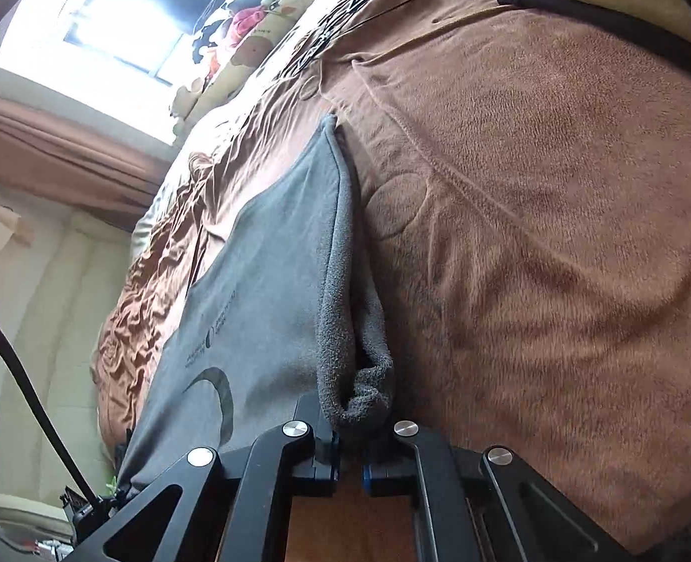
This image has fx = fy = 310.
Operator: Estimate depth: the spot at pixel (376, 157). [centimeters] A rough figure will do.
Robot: Approx. 21 centimeters.
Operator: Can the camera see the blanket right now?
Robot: Yes.
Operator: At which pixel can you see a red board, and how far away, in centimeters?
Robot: I don't see a red board.
